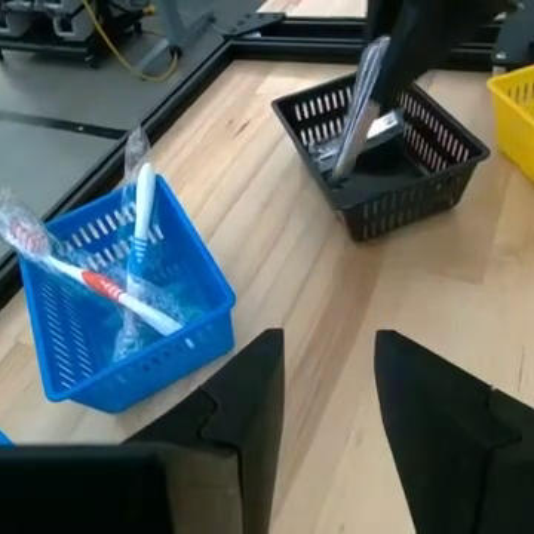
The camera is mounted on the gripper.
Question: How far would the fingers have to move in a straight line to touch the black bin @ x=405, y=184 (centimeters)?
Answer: 23.3 centimeters

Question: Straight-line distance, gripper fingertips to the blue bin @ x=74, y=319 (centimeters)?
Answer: 27.2 centimeters

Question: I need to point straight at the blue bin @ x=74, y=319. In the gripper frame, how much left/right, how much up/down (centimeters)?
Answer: 15.9 centimeters left, 8.9 centimeters down

